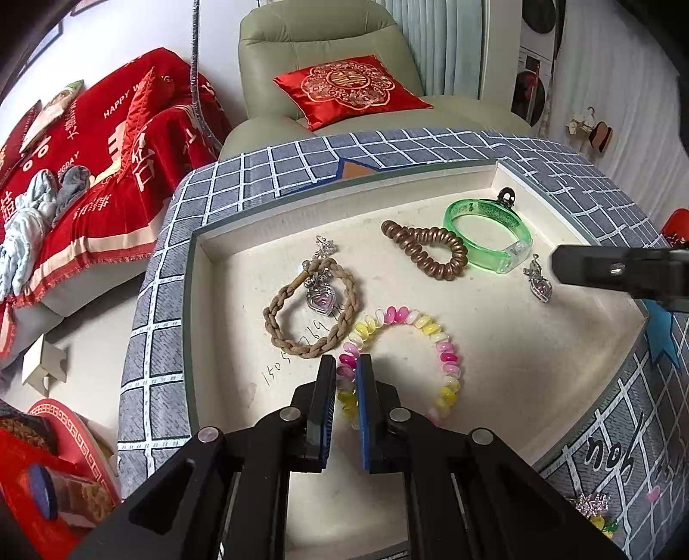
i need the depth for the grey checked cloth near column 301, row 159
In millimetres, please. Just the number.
300
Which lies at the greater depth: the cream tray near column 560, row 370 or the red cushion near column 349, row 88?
red cushion
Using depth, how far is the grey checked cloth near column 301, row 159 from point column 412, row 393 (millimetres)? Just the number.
296
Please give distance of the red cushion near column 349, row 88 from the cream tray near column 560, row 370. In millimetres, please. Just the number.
887
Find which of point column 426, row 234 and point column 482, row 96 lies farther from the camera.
point column 482, row 96
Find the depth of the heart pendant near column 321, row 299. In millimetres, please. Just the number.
158
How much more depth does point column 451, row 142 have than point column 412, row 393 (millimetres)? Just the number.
197
